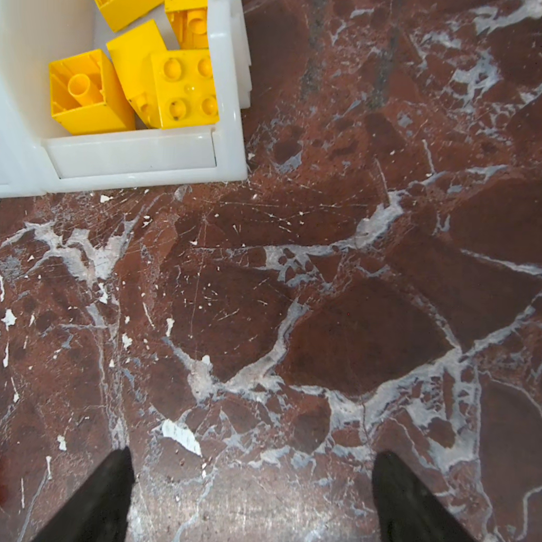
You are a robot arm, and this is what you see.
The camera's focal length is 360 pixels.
1. Should a gripper that must stay clear of the yellow brick at (181, 70) avoid moving left from the yellow lego at (89, 107), as seen by the camera?
a. no
b. yes
a. no
2. Suppose the picture is mirrored left-to-right. Is the yellow brick at (181, 70) then to the right or left of the yellow lego at (89, 107)?
a. left
b. right
a. left
